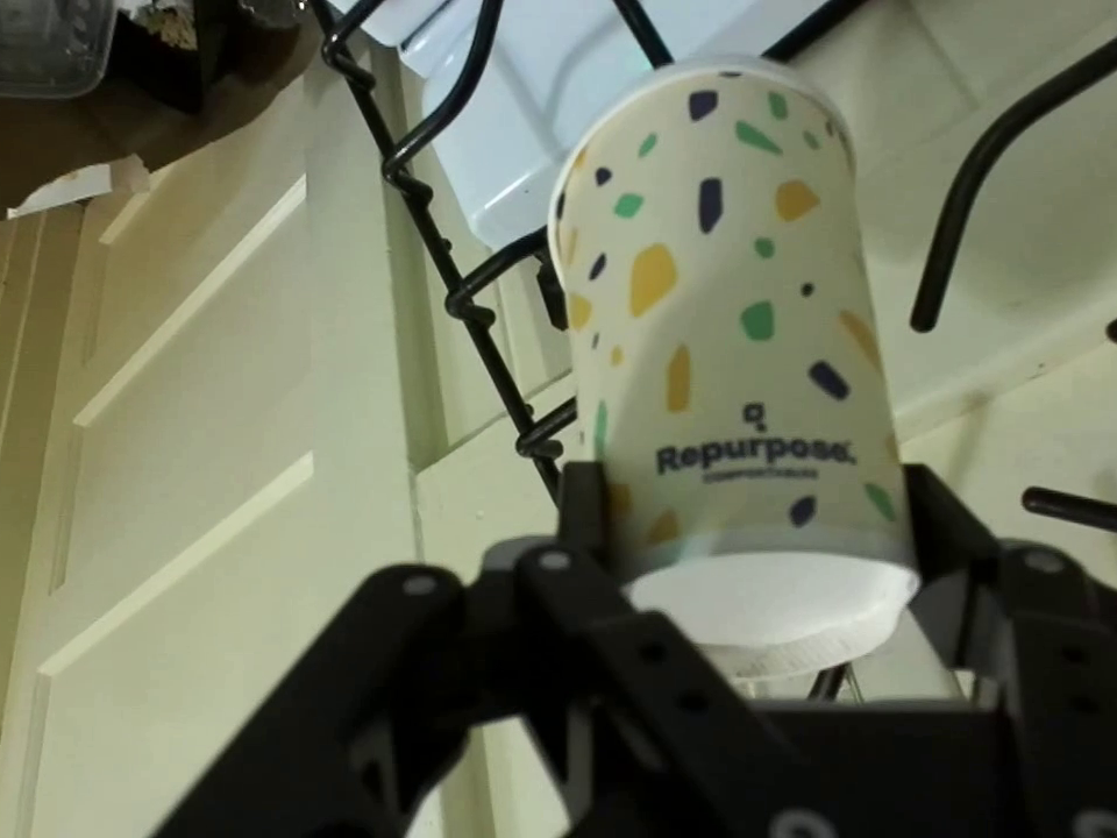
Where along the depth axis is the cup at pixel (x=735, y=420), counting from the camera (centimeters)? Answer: 14.5 centimeters.
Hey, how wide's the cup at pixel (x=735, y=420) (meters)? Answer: 0.058 meters.
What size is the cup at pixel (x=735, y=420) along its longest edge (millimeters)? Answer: 128 millimeters.
